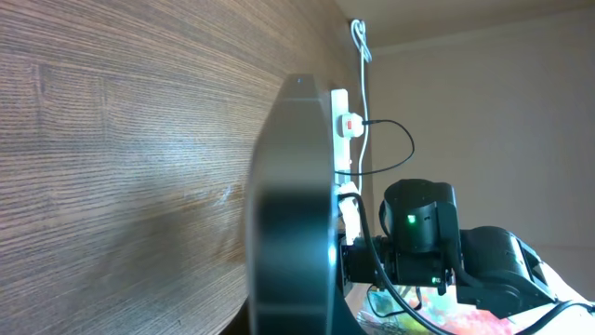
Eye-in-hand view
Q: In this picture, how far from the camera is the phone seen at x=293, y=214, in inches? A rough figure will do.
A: 2 inches
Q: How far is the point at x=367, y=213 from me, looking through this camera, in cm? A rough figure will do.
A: 92 centimeters
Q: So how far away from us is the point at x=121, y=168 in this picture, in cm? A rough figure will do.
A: 21 centimeters
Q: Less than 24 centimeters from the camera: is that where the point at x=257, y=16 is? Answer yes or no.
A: no
